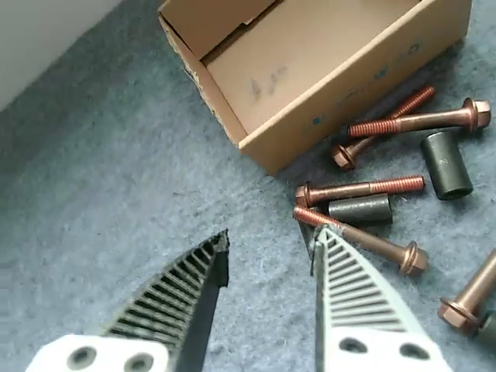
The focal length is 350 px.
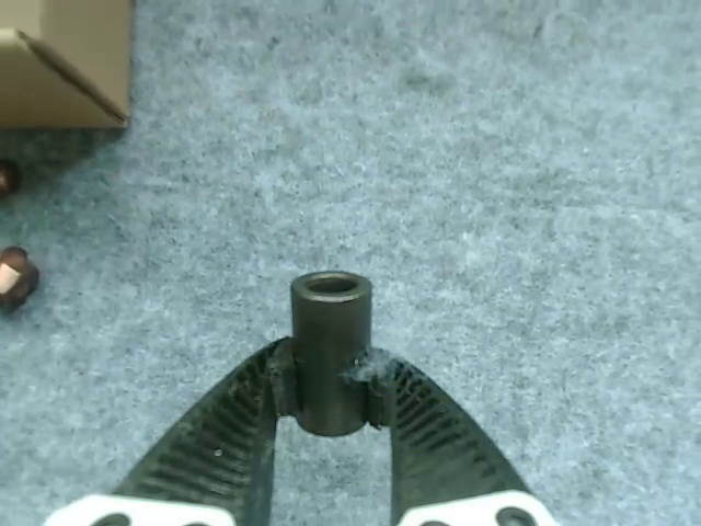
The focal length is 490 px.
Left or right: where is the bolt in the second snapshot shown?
left
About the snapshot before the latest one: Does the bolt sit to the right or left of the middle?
right
